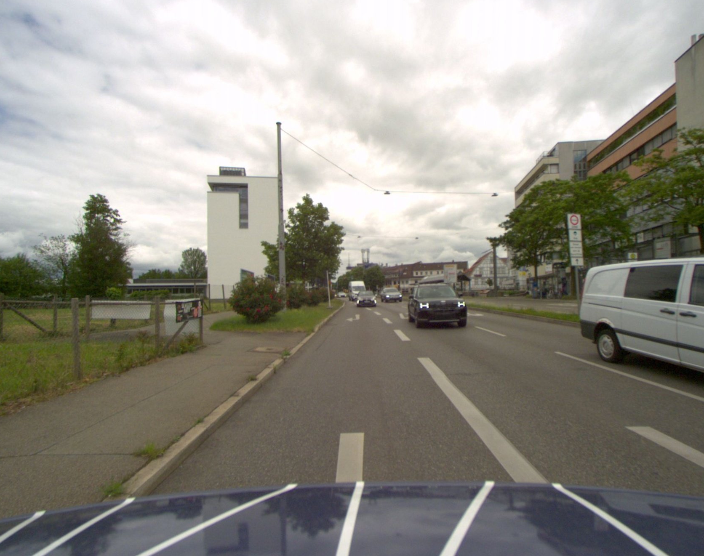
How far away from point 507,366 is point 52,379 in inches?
326

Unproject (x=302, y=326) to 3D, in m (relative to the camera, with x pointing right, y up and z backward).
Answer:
(-1.93, -1.95, -15.20)

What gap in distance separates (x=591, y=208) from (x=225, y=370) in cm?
3833

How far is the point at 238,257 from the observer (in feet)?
245

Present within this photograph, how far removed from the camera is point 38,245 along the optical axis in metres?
45.1

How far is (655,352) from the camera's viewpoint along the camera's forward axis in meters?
5.86

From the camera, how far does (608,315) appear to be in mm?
6960

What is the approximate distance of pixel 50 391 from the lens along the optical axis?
18.4 feet

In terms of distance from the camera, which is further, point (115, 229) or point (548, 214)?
point (115, 229)

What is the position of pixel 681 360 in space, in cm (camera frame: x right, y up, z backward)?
(477, -120, -540)

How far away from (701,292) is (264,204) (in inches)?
2977

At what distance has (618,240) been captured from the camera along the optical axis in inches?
1433

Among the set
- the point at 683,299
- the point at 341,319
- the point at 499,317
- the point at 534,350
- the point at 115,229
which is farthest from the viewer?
the point at 115,229

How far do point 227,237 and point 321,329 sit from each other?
211 feet

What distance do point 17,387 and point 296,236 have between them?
2169 cm

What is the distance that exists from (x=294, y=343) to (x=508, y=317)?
11.4m

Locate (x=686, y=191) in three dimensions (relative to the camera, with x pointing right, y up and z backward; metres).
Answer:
(26.95, 6.90, -30.46)

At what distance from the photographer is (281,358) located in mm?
9183

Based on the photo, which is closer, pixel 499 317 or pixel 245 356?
pixel 245 356

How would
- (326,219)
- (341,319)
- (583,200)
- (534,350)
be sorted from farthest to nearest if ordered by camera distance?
(583,200) > (326,219) > (341,319) > (534,350)

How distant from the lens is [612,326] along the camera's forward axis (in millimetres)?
6824

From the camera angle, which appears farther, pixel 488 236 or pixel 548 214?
pixel 488 236

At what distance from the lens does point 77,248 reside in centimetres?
4752
